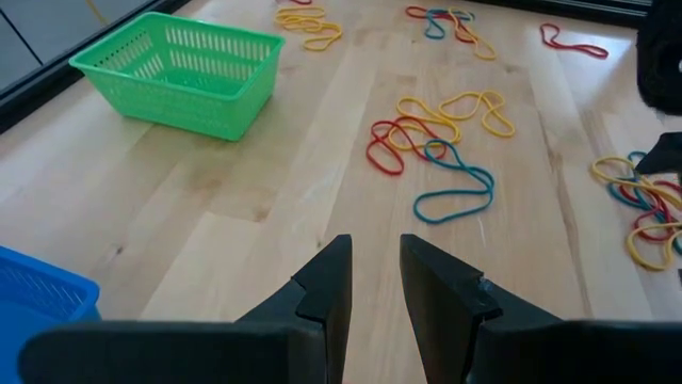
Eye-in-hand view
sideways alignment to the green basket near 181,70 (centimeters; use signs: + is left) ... 18.8
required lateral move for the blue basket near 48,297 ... left
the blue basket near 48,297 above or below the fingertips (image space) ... below
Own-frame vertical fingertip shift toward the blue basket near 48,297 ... down
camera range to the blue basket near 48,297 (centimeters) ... 18.2
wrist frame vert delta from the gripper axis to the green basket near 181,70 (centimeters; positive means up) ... 5.5
